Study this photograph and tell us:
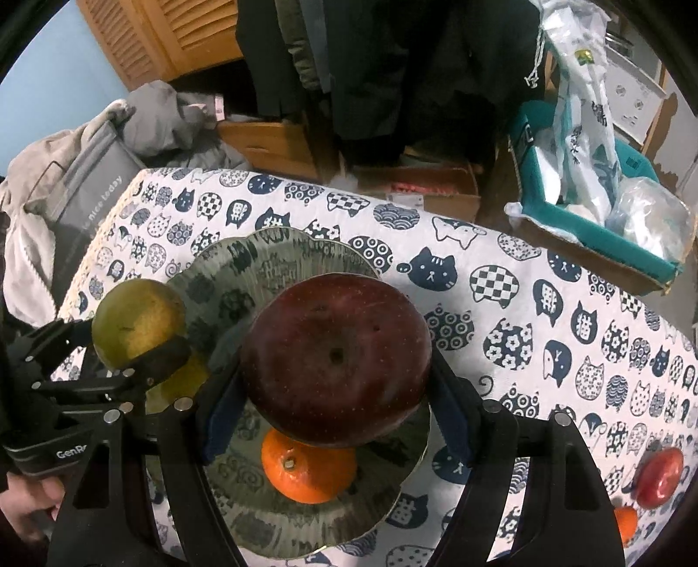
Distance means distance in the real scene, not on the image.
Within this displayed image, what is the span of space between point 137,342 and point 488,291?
0.238m

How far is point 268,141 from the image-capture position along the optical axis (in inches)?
25.58

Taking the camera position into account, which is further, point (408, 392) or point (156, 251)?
point (156, 251)

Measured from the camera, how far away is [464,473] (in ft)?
0.424

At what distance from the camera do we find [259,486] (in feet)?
0.549

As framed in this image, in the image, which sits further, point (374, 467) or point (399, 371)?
point (374, 467)

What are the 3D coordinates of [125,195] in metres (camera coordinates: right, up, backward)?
(-0.366, 0.150, -0.341)

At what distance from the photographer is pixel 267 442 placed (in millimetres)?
137

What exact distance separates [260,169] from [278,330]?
809 mm

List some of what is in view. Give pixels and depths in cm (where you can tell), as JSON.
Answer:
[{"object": "held pear", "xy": [138, 321], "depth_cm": 12.3}, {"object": "red fruit", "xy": [659, 476]}, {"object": "teal crate", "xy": [579, 222]}, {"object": "dark red apple", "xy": [334, 353], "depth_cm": 8.9}, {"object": "orange", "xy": [308, 471], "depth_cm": 12.3}]

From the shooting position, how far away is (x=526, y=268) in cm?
17.4

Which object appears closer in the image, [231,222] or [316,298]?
[316,298]

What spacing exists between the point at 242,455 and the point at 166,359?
0.390 feet

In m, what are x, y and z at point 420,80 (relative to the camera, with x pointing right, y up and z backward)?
(0.134, 0.326, -0.330)

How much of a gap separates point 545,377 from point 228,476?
26.8 centimetres

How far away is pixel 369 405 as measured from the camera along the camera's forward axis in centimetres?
8.4

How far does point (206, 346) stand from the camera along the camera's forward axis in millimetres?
232

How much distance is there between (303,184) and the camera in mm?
260
